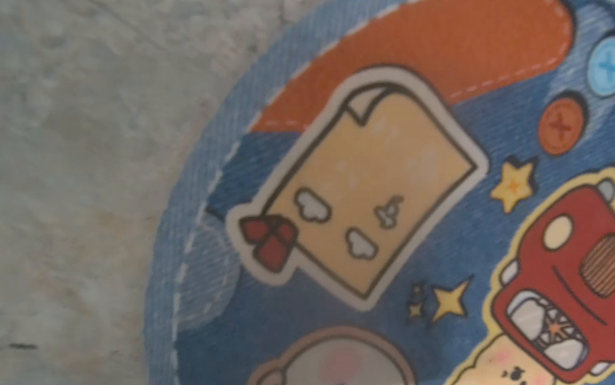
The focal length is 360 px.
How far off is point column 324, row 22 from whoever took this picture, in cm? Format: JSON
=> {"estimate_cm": 7.5}
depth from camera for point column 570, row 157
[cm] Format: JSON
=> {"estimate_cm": 9.2}
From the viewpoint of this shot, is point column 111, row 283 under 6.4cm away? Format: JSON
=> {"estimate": false}
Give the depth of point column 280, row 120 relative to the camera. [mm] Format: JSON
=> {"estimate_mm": 78}
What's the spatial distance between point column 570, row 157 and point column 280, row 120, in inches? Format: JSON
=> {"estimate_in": 3.0}
